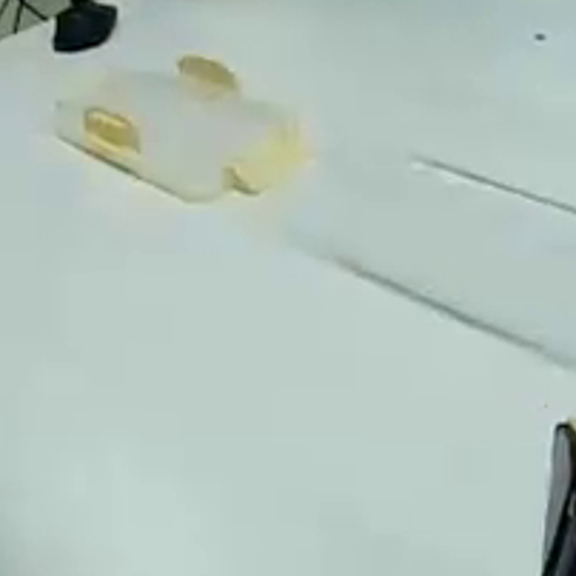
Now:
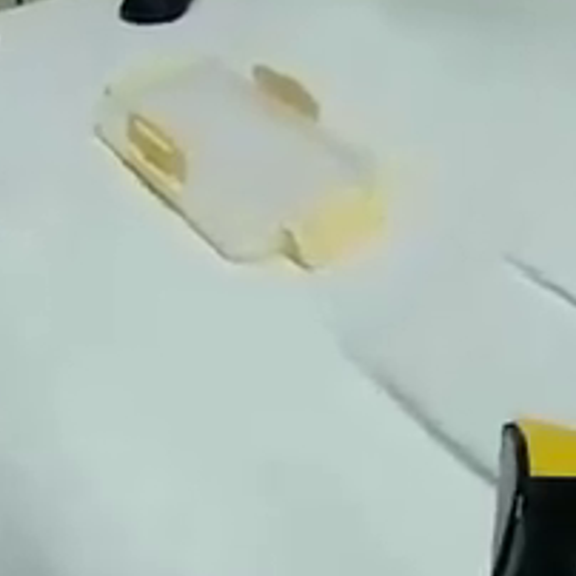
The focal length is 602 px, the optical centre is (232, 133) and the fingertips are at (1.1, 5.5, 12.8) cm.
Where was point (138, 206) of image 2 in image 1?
[100, 179]
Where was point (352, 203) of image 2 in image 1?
[280, 143]
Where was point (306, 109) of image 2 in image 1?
[230, 84]
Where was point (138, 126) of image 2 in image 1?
[94, 116]
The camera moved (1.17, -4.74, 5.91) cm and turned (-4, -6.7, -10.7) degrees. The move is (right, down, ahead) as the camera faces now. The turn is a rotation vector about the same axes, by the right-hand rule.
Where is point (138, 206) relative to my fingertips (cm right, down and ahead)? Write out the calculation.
Match in image 1: (100, 179)
Lens distortion: small
Corrected for the turn = (100, 179) rotated by (4, 6.7, 10.7) degrees = (170, 118)
Parallax in y = 118 - 206 = -88 px
Pixels from centre = 118 - 133 = -15 px
Depth = (focal length × move down - pixels from centre × move ahead) / parallax = (602 × (-4.74) - (-15) × 5.91) / (-88) = (-2853.48 - (-88.65)) / (-88) = -2764.83 / (-88) = 31.4 cm
Right of the camera = (x - centre x) × depth / focal length = (138 - 232) × 31.4 / 602 = -4.9 cm
Down from the camera = (y - centre y) × depth / focal length = (206 - 133) × 31.4 / 602 = 3.8 cm
Offset = (right, down, depth) - fingertips = (-4.9, 3.8, 31.4) - (1.1, 5.5, 12.8) = (-6.0, -1.7, 18.6) cm
Between the fingers? no
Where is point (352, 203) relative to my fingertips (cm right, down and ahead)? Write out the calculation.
Match in image 1: (280, 143)
Lens distortion: small
Corrected for the turn = (280, 143) rotated by (4, 6.7, 10.7) degrees = (353, 116)
Parallax in y = 116 - 203 = -87 px
Pixels from centre = 116 - 133 = -17 px
Depth = (focal length × move down - pixels from centre × move ahead) / parallax = (602 × (-4.74) - (-17) × 5.91) / (-87) = (-2853.48 - (-100.47)) / (-87) = -2753.01 / (-87) = 31.6 cm
Right of the camera = (x - centre x) × depth / focal length = (352 - 232) × 31.6 / 602 = 6.3 cm
Down from the camera = (y - centre y) × depth / focal length = (203 - 133) × 31.6 / 602 = 3.7 cm
Offset = (right, down, depth) - fingertips = (6.3, 3.7, 31.6) - (1.1, 5.5, 12.8) = (5.2, -1.8, 18.8) cm
Between the fingers? no
